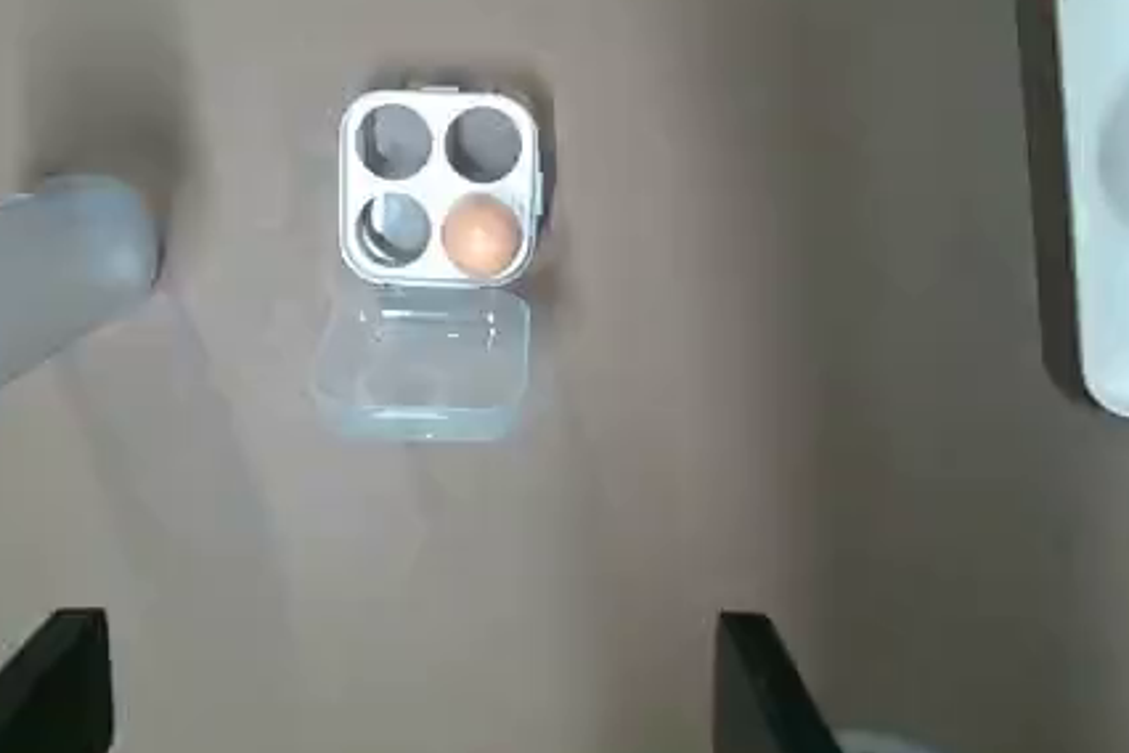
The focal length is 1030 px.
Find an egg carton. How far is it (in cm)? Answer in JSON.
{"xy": [420, 147], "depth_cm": 55.3}
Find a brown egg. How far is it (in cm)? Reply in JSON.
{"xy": [483, 231], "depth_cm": 53.3}
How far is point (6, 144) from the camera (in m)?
0.584
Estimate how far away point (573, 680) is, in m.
0.627
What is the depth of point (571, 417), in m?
0.595
